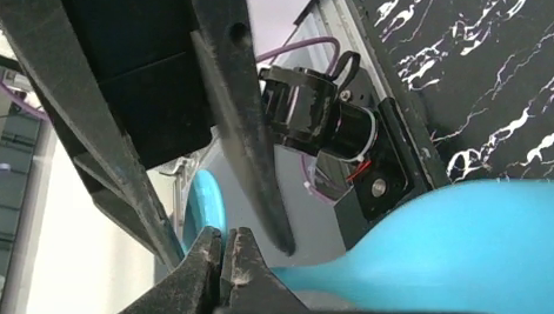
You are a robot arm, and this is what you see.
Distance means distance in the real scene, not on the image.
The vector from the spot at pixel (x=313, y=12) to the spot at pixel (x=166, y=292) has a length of 76.0 cm.
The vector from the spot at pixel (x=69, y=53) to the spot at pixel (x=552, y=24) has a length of 41.1 cm.
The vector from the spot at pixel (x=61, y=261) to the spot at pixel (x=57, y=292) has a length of 16.0 cm.
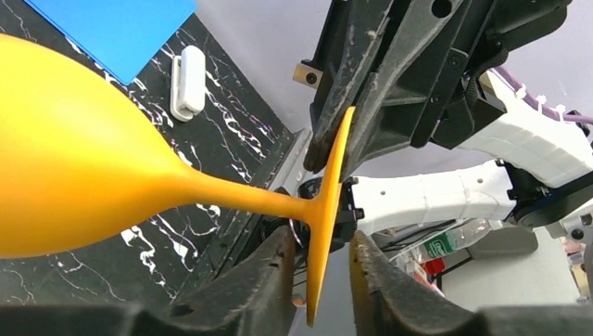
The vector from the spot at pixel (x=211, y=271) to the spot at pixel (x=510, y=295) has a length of 270.5 cm.
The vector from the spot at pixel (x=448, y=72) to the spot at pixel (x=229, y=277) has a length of 14.5 cm.
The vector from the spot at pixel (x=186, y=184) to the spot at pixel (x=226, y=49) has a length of 61.1 cm.
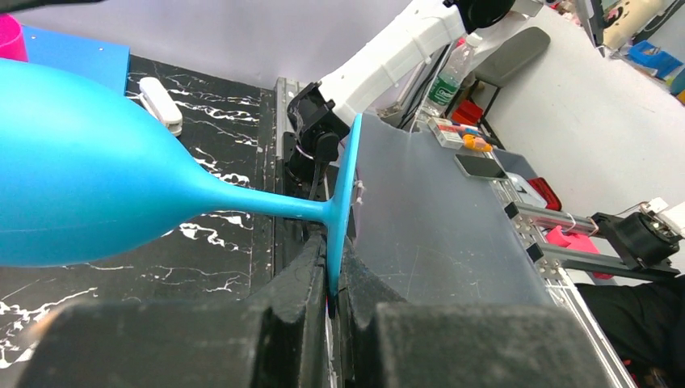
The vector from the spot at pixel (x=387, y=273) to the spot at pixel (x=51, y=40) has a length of 64.6 cm.
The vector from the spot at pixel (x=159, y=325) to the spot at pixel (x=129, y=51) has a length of 78.7 cm.
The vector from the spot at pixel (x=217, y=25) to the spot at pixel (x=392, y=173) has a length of 44.2 cm.
